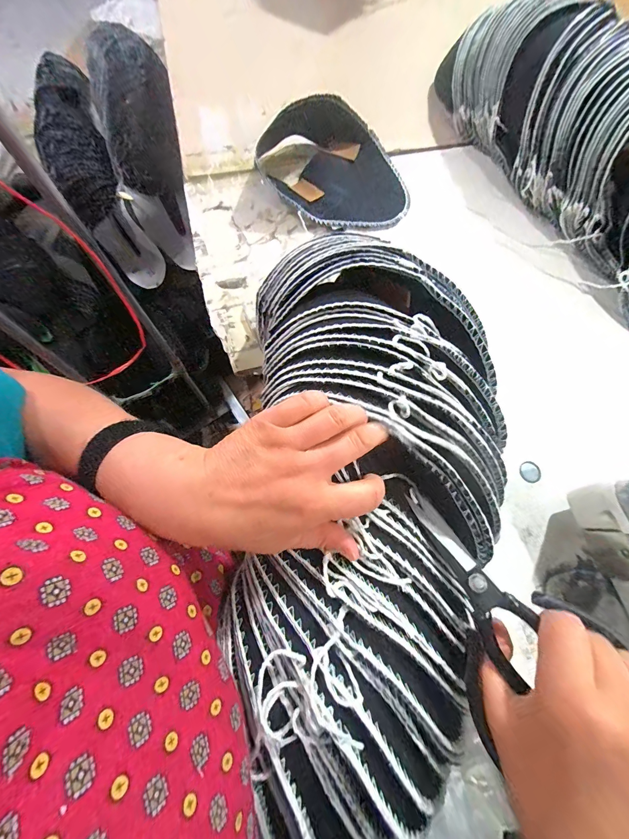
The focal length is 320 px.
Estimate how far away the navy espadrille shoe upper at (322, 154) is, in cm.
49.4
